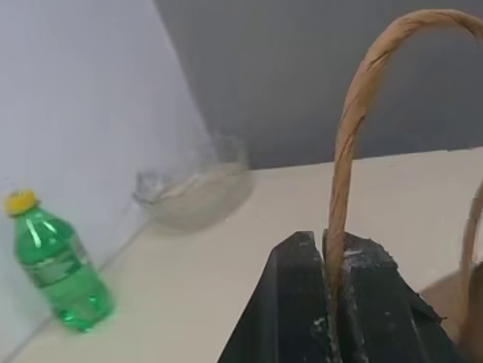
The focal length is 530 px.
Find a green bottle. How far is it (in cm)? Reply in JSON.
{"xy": [50, 254], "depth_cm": 52.4}
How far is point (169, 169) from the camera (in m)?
0.802
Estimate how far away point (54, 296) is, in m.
0.545
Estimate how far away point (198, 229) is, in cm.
69.1
